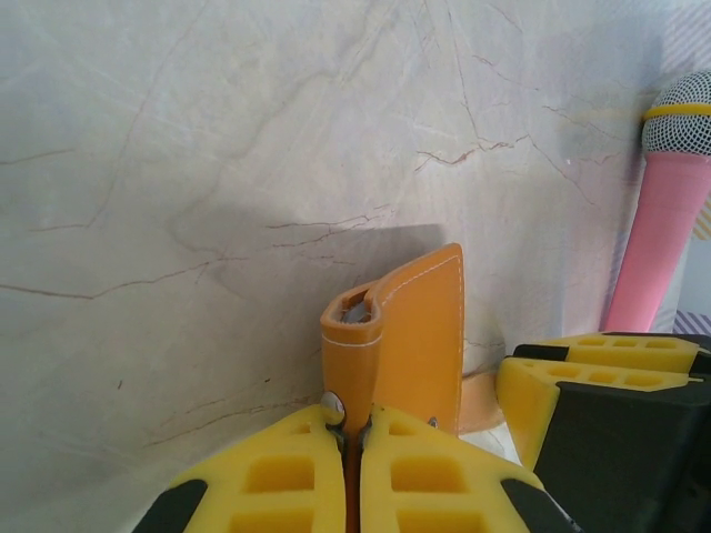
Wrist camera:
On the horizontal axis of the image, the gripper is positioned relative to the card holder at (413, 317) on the left.
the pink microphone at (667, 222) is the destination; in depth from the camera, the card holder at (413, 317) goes farther
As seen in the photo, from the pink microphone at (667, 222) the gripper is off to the left.
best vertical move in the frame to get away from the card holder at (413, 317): down
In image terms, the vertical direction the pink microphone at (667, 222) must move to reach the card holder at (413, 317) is down.
